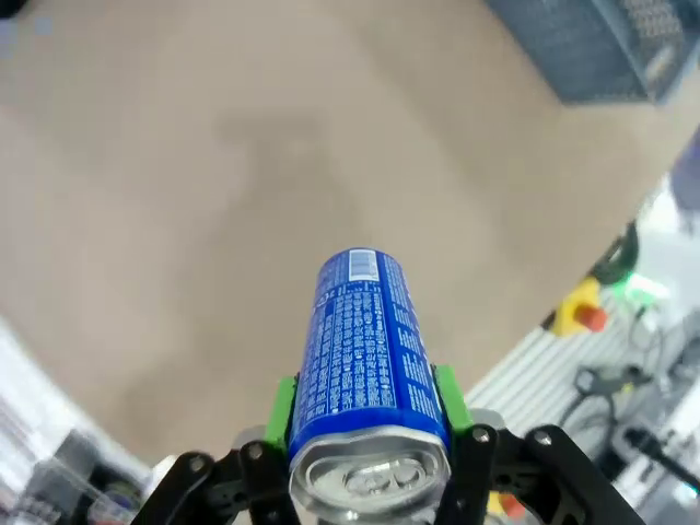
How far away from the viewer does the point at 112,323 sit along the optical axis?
30.4cm

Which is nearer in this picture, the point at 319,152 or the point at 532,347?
the point at 319,152

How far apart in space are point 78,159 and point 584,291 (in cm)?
63.2

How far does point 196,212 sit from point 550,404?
637 millimetres

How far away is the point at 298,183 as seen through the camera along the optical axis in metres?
0.319

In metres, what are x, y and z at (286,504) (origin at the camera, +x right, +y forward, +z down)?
(-0.015, 0.079, 0.054)

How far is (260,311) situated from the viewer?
33.3cm

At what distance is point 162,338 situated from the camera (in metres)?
0.317

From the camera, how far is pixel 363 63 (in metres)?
0.311

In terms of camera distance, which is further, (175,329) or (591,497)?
(175,329)

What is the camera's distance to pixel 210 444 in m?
0.348

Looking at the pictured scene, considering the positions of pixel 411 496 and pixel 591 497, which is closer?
pixel 591 497

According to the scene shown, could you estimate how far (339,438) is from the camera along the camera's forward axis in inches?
3.65

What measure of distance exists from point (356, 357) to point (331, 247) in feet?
0.729

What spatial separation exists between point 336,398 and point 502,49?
37.6 cm

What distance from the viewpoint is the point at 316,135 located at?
0.315 m

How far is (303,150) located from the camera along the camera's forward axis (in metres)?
0.315

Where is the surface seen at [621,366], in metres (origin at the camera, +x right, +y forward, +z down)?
(0.534, 0.639, 0.192)

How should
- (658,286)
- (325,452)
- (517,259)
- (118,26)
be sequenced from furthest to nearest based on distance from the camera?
(658,286), (517,259), (118,26), (325,452)

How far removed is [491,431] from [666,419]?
879 mm

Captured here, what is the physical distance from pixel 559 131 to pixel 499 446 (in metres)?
0.377

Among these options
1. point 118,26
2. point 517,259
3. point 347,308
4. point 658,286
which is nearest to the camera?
point 347,308

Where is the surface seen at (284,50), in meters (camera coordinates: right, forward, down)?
(-0.055, 0.295, -0.182)
